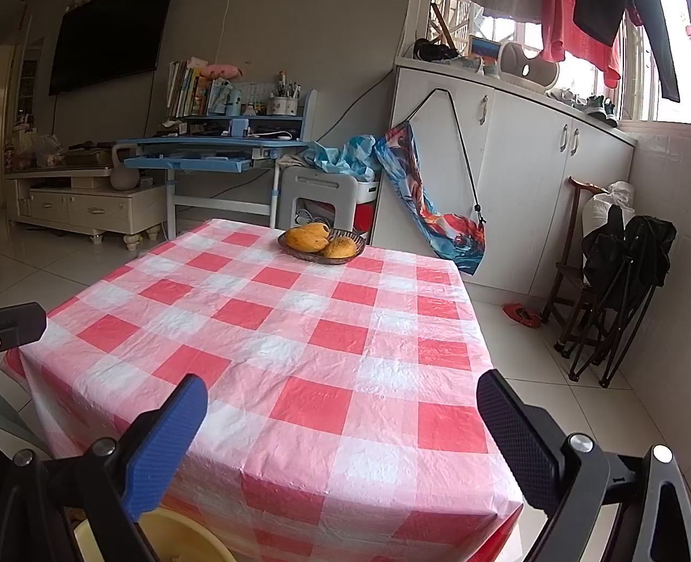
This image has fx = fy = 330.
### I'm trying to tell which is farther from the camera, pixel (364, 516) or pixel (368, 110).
pixel (368, 110)

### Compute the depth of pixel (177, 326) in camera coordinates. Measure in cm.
32.2 cm

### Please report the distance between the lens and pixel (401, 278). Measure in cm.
50.9 cm

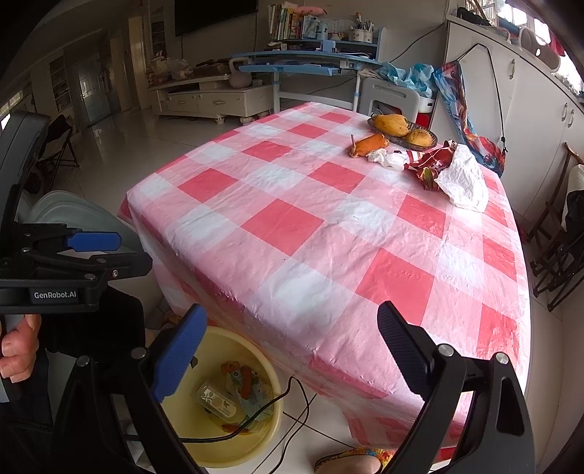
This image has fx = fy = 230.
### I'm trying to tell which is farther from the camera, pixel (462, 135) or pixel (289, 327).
pixel (462, 135)

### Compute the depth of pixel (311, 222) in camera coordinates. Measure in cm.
20.1 cm

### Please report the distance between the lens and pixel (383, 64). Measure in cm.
80.1 cm

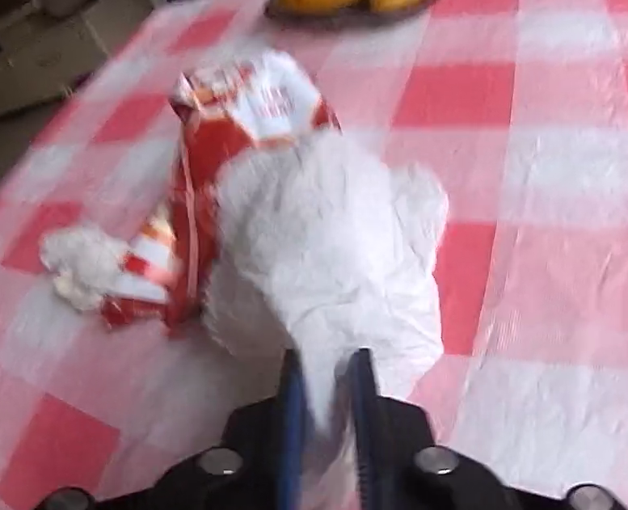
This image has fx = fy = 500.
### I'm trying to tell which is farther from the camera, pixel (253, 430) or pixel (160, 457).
pixel (160, 457)

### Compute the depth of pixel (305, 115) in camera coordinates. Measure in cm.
20.9 cm

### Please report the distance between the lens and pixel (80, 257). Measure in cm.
21.8 cm

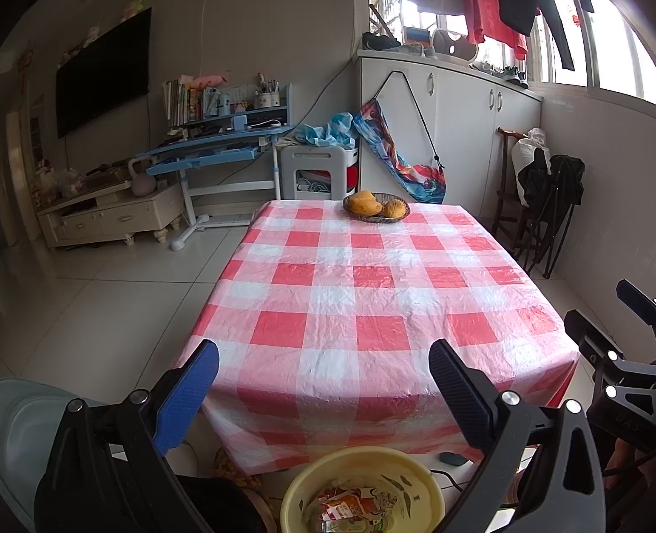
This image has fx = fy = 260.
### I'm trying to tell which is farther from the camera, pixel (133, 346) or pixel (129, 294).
pixel (129, 294)

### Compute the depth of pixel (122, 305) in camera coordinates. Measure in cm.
95.6 cm

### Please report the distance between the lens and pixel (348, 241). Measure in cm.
47.8 cm

